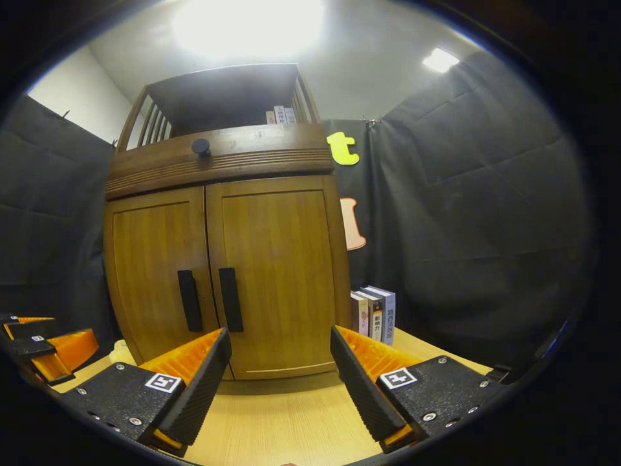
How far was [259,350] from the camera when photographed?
1.187 feet

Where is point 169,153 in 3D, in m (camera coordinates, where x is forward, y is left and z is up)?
(0.358, 0.310, 0.210)

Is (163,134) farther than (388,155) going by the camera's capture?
No

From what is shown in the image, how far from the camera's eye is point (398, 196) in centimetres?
105.1

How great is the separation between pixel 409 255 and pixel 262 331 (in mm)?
837

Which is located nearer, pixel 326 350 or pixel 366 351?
pixel 366 351

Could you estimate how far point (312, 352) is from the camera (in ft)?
1.27

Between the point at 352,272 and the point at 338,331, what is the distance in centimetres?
107.5

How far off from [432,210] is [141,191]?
1.04m

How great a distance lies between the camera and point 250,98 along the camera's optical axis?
2.043ft

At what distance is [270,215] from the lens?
39.3cm

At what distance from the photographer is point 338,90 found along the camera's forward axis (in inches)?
55.25

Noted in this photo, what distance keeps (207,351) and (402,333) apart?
79.9 cm

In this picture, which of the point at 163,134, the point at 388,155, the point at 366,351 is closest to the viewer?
the point at 366,351

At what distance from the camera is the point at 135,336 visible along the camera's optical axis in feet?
0.93

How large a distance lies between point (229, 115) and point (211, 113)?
8.2cm

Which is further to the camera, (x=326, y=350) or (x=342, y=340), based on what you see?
(x=326, y=350)

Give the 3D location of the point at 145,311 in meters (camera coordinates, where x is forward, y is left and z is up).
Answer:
(0.301, 0.336, -0.188)

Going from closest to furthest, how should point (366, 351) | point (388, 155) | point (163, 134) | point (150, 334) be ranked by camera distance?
1. point (366, 351)
2. point (150, 334)
3. point (163, 134)
4. point (388, 155)

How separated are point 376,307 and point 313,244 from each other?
0.32 meters

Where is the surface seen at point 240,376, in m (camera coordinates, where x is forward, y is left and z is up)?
(0.348, 0.144, -0.373)

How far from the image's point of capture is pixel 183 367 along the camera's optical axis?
0.240 ft

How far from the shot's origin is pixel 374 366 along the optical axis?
85 millimetres
